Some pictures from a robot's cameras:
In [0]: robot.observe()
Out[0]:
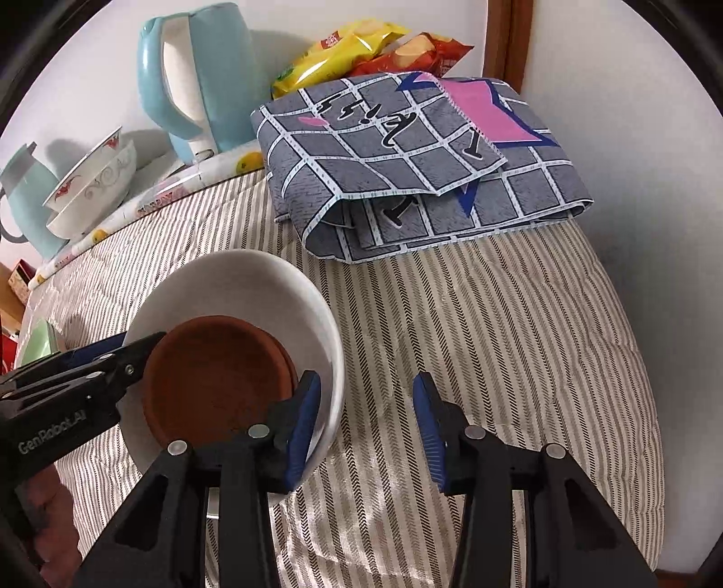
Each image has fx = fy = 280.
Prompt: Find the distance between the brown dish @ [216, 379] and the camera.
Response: 4.4 in

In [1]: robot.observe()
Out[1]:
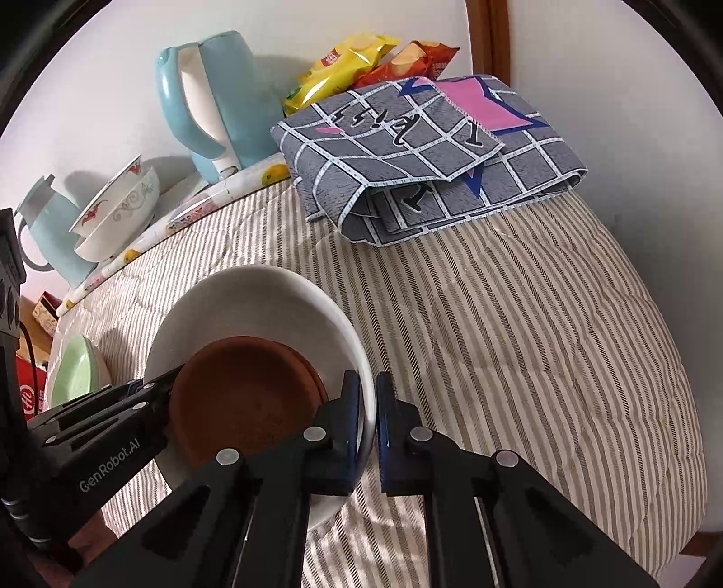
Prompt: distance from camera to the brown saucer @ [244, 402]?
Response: 4.5 in

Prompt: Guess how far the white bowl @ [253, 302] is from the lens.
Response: 5.1 in

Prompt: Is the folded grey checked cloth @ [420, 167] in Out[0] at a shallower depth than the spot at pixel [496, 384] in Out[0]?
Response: no

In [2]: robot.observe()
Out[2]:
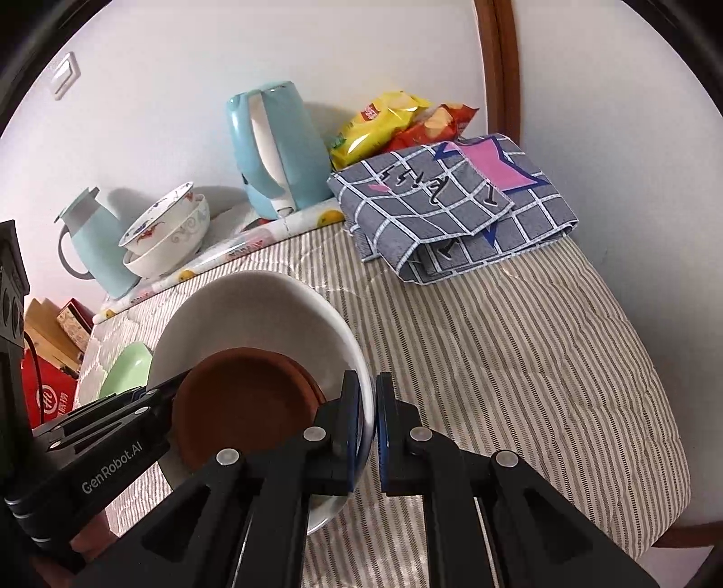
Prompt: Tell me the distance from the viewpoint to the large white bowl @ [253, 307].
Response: 5.2 in

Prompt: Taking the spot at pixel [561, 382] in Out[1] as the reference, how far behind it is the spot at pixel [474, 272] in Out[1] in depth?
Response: 1.9 in

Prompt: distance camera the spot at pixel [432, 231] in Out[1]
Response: 8.0 in

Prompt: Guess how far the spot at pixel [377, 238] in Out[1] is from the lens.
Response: 8.0 in

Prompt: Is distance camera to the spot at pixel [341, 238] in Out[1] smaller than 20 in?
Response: yes

